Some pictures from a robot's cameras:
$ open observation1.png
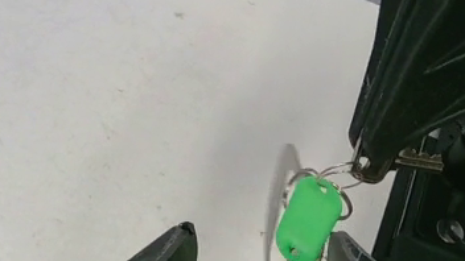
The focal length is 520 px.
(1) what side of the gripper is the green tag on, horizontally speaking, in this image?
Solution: right
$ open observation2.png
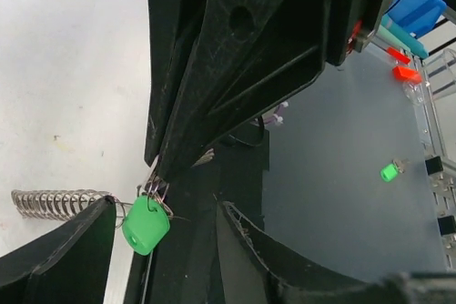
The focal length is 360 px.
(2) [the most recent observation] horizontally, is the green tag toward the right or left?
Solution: left
